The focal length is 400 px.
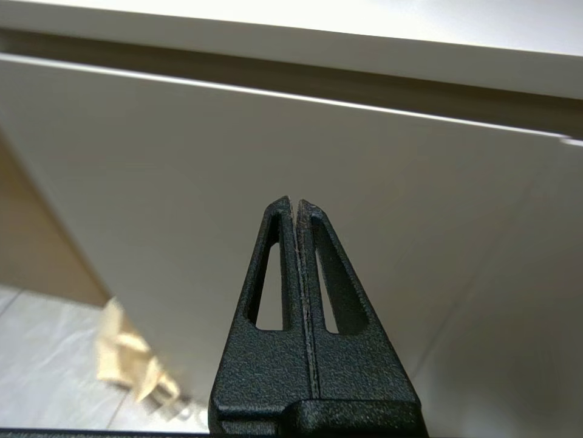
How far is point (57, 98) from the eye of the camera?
1.293ft

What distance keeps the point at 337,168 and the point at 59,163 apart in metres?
0.371

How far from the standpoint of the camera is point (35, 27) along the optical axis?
0.335 m

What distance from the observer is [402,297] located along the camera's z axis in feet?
1.504

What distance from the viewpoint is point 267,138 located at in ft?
1.130

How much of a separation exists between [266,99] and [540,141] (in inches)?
7.62

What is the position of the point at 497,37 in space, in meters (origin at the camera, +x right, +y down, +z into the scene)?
(0.120, -0.107, 0.241)

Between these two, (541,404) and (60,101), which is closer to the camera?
(60,101)

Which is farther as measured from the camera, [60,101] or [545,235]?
[60,101]

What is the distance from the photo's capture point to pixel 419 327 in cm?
49.3

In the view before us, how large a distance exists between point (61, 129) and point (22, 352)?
990 mm

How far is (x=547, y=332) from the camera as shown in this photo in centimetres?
41.7

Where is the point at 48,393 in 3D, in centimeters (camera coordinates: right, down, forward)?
(-66.9, 48.1, 102.3)

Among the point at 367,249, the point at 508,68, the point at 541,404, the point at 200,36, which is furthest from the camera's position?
the point at 541,404

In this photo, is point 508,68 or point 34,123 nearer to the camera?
point 508,68

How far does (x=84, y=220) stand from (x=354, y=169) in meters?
0.450

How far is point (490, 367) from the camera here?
19.89 inches

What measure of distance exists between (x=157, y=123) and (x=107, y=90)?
0.055m

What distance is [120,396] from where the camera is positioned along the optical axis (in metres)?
1.014

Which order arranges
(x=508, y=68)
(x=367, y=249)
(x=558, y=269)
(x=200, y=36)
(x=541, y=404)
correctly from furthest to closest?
(x=541, y=404), (x=367, y=249), (x=558, y=269), (x=200, y=36), (x=508, y=68)

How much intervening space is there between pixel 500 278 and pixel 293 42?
282 mm

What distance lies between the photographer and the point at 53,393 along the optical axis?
1024 millimetres

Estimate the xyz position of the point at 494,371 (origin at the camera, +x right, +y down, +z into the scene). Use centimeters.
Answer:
(25.4, 19.2, 51.0)
